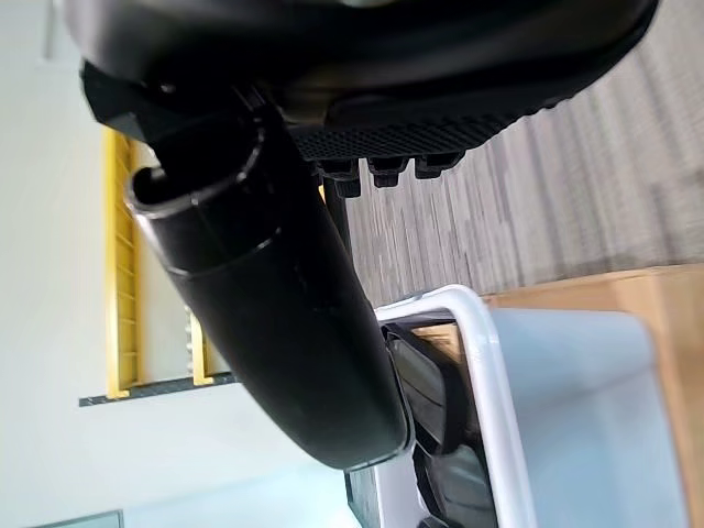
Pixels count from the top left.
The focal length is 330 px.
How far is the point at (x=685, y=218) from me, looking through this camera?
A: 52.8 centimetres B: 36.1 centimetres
A
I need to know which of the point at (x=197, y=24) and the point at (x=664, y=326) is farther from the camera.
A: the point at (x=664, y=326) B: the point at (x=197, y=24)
A
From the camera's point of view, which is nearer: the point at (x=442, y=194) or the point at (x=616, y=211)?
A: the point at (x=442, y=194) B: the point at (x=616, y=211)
B
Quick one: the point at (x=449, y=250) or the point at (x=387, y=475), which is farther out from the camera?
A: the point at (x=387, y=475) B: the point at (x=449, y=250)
B
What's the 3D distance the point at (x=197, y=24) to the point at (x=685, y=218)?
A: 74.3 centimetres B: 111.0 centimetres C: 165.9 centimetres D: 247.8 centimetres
A
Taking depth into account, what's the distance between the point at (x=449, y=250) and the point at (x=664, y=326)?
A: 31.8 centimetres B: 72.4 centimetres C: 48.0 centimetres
B
